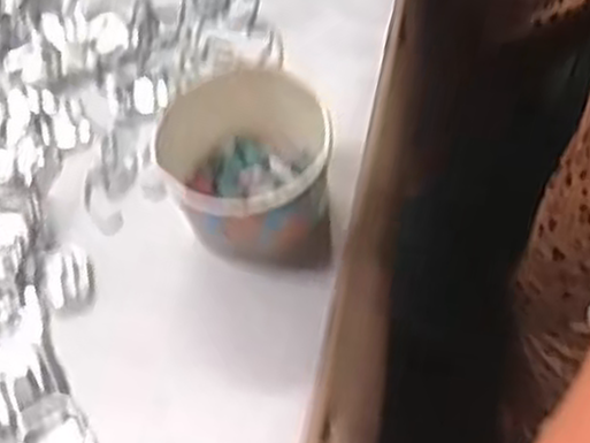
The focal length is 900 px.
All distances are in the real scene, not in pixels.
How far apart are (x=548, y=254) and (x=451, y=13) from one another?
235 mm

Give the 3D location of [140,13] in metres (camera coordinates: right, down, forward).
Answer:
(-0.104, -0.142, 0.619)

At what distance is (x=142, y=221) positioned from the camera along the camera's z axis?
53.7 cm

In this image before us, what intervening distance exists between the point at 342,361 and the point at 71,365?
0.141 meters

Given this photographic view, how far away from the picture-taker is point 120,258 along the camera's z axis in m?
0.524

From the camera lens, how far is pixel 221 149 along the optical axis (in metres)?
0.535

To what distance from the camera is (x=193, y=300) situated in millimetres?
505

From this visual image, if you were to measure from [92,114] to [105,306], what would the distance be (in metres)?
0.136

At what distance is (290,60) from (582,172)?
32.5 centimetres

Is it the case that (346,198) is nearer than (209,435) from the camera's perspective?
No

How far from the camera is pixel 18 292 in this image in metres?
0.513

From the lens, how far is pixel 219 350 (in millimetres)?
489

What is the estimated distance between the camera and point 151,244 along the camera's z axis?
1.721 feet

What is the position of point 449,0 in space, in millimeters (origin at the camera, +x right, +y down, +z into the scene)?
(129, -186, 740)

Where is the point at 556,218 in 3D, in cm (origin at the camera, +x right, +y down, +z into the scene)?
(24.0, -0.3, 81.1)

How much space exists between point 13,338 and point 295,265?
0.153 meters

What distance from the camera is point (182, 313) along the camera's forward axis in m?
0.502

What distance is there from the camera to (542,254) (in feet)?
2.656

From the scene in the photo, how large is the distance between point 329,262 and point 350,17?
197 millimetres
